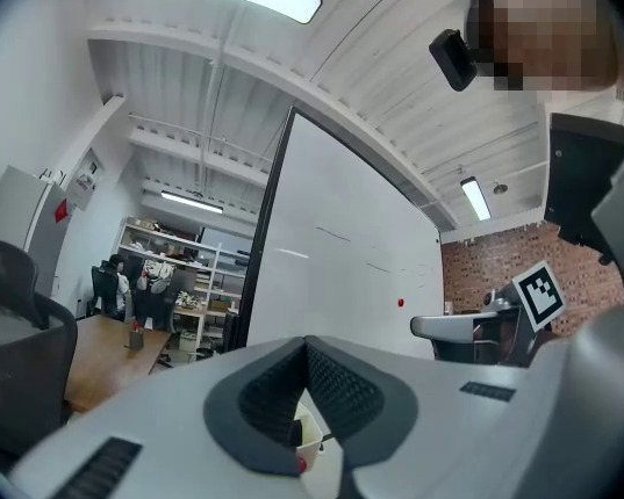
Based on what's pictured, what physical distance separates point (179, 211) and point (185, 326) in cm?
288.7

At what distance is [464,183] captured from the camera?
5.952 ft

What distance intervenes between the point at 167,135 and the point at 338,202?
3.216m

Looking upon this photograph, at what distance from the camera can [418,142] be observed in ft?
6.235

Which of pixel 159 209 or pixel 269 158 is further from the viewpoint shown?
pixel 159 209

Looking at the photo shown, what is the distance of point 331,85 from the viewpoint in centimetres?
139.2

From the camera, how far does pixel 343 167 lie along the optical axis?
594 millimetres

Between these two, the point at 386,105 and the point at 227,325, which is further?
the point at 386,105

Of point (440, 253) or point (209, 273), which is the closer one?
point (440, 253)

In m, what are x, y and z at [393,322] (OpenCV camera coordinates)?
(0.318, 0.284, 0.627)

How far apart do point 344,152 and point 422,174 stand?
260.1 centimetres

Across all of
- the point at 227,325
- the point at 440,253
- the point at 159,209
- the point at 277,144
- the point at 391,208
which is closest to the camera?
the point at 227,325

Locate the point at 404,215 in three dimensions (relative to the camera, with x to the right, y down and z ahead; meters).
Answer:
(0.485, -0.177, 0.847)

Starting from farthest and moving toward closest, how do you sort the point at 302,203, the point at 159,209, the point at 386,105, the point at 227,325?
the point at 159,209 → the point at 386,105 → the point at 302,203 → the point at 227,325

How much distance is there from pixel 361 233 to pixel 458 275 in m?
4.071

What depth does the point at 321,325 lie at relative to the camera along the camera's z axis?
422 millimetres

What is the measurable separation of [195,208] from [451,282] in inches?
257.09

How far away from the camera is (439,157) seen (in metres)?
2.048

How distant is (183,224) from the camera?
15.376ft

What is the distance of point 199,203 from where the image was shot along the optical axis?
3170mm

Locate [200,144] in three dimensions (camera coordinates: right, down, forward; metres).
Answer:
(-1.754, -1.665, 2.227)

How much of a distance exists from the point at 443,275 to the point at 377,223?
3.075 ft

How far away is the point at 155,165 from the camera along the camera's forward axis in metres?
2.622
